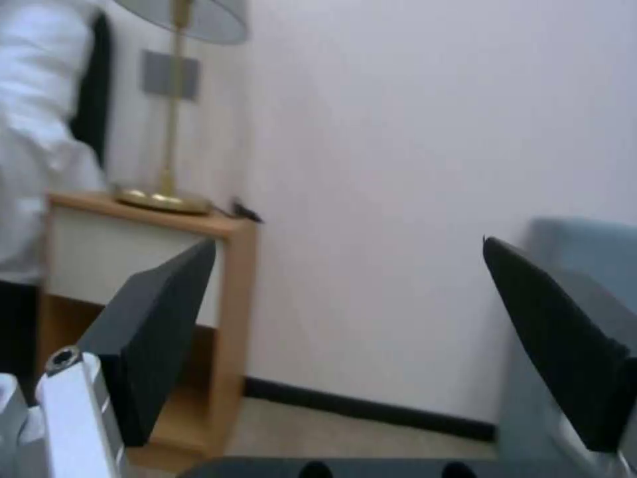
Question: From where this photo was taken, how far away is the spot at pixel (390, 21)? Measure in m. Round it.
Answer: It's roughly 0.95 meters from the lens.

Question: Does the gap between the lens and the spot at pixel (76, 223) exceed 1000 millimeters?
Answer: No.

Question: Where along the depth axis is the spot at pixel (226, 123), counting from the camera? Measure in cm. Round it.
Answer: Somewhere near 98 centimeters.

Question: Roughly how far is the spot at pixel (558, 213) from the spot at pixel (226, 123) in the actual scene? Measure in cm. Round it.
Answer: Roughly 103 centimeters.

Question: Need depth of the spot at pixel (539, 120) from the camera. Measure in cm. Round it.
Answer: Its depth is about 97 centimeters.

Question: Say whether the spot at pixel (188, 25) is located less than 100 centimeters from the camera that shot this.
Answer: Yes.

